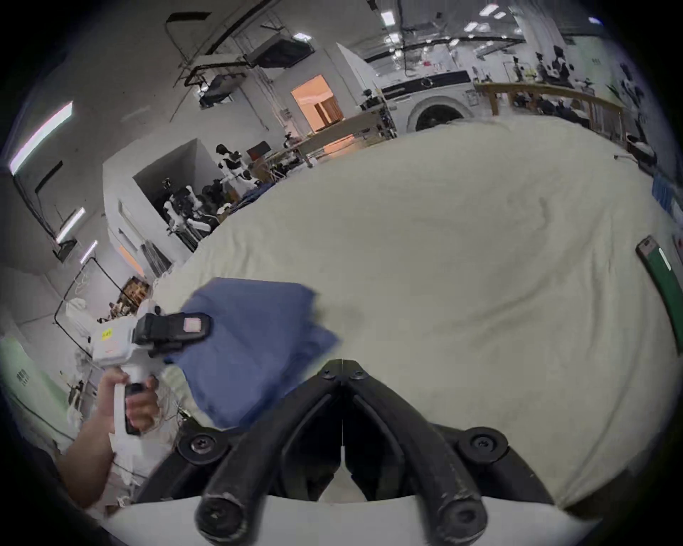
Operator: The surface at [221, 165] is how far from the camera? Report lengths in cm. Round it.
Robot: Estimated at 291cm.
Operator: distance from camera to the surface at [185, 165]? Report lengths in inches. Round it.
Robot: Its depth is about 150in.
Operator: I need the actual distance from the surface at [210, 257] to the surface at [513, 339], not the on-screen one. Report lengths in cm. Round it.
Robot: 81cm or so.
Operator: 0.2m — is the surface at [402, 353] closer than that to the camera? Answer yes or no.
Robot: yes
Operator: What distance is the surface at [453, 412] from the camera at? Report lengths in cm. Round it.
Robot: About 10cm.
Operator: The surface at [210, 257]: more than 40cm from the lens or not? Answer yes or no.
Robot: yes
